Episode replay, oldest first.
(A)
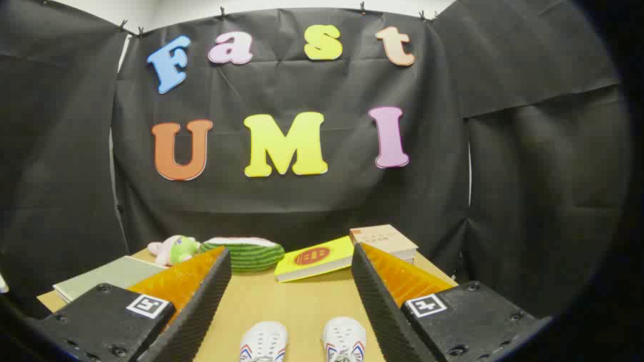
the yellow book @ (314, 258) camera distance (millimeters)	722
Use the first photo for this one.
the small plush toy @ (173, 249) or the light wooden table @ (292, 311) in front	light wooden table
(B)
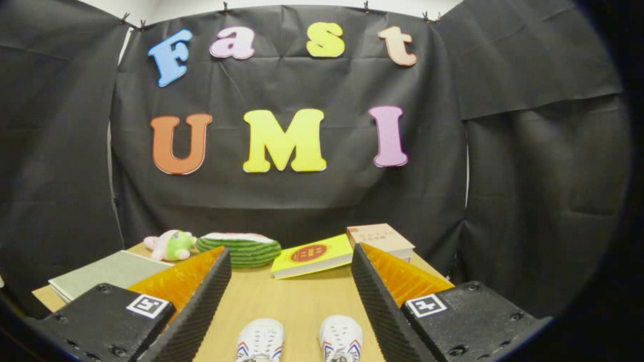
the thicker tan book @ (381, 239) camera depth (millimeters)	736
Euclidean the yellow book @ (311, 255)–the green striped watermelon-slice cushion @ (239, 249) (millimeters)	231
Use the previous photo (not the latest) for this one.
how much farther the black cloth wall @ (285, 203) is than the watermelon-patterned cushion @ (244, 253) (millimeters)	309
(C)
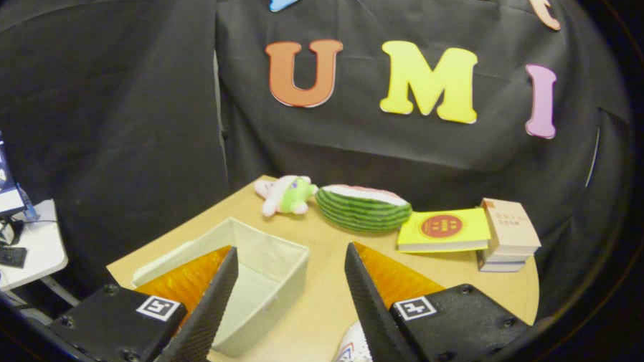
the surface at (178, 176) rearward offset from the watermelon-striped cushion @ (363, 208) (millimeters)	335
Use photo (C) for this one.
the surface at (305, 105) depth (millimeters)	901
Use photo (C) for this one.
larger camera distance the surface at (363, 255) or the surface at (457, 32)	surface at (457, 32)
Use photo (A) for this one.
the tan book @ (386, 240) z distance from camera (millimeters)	737
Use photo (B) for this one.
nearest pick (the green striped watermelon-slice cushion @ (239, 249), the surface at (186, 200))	green striped watermelon-slice cushion @ (239, 249)
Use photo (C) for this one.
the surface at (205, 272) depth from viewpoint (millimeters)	108
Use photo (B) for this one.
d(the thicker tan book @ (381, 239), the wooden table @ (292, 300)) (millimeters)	355
